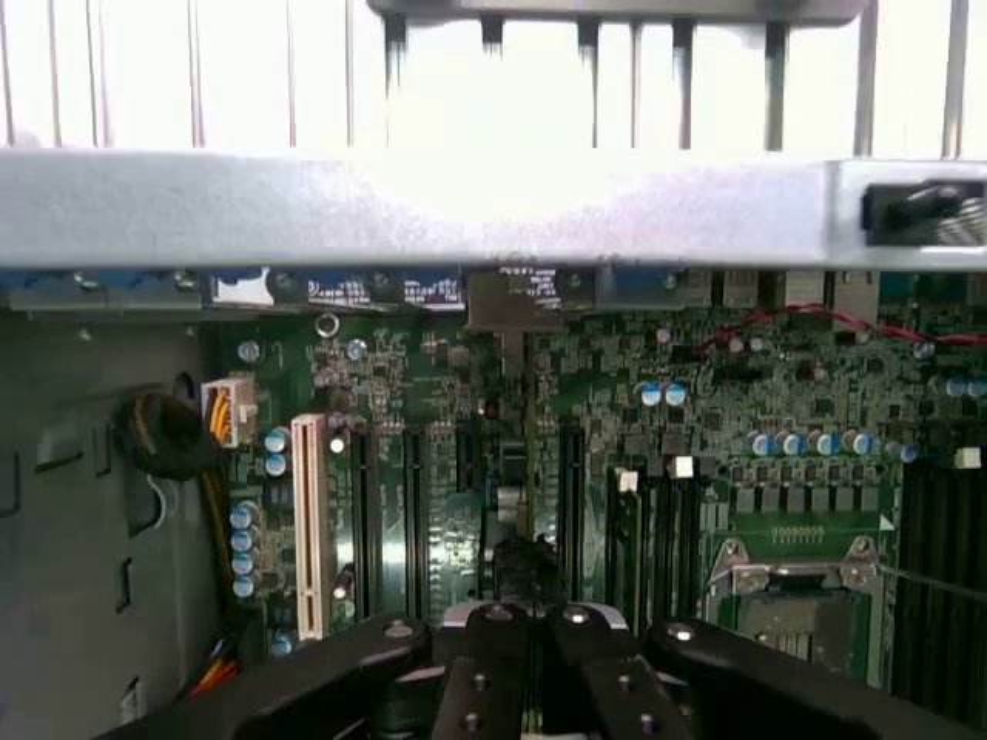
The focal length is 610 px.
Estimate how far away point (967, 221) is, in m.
0.091
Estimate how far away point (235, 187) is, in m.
0.085
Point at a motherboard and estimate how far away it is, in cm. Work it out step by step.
Pixel: (707, 447)
Edge pixels: (230, 473), (903, 479)
Size in pixels = sqrt((903 - 230)^2 + (479 - 473)^2) = 673 px
Real size: about 27.3 cm
Depth = focal length * real size / size in pixels = 610 * 27.3 / 673 = 24.7 cm
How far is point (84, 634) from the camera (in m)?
0.162
